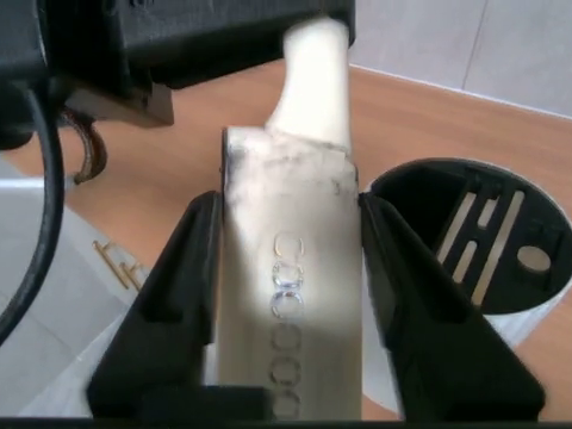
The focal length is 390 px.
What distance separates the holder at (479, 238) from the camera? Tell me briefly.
It's about 11.8 inches away.
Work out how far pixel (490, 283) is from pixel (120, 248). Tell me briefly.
I get 19.7 inches.
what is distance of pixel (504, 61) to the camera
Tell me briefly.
Approximately 26.4 inches.
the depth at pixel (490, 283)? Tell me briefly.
The camera is 10.8 inches from pixel (490, 283).
